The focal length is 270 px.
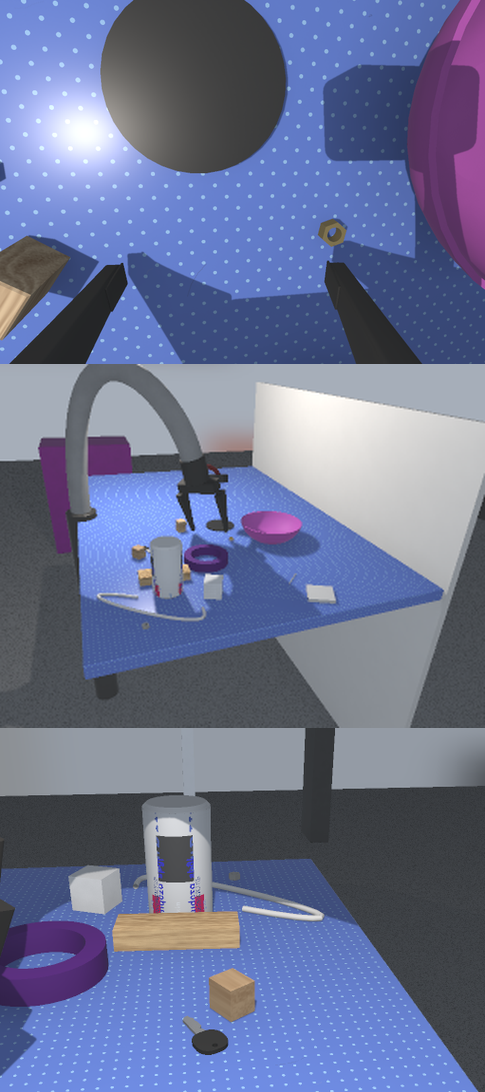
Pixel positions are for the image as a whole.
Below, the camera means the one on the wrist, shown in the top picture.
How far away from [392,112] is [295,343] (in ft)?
0.494

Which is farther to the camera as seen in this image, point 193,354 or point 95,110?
point 193,354

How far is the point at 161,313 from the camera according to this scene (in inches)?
6.04

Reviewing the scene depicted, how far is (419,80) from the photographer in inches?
4.34

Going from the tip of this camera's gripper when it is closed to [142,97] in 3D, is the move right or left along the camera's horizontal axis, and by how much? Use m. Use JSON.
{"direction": "left", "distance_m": 0.039}

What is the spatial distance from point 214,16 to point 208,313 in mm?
157

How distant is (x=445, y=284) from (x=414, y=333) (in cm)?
3.9

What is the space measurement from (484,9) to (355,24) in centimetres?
5.8

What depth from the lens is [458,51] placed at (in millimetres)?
140

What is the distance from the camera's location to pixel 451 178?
157mm

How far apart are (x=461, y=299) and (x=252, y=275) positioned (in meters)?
0.147

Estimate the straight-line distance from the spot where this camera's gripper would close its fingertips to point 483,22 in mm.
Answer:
180

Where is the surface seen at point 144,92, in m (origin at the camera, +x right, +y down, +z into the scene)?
(-0.046, -0.042, 0.126)

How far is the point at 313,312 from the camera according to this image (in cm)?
16.7

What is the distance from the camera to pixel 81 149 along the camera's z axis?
13.1 cm

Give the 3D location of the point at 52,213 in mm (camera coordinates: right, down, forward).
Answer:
(-95, 16, 135)

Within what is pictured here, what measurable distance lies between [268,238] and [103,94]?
0.111 m

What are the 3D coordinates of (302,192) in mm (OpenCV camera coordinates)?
(34, 6, 151)

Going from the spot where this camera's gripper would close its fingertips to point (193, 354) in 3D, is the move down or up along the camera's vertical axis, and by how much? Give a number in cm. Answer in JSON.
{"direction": "down", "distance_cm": 5.9}

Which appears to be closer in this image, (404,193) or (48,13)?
(48,13)

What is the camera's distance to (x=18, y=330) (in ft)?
0.472

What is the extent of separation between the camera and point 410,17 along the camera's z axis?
0.141 meters

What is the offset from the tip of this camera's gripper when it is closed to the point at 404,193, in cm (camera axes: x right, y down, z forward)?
(10.5, -3.7, 2.8)

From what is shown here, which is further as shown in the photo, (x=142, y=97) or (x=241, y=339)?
(x=241, y=339)

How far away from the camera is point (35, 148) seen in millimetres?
128
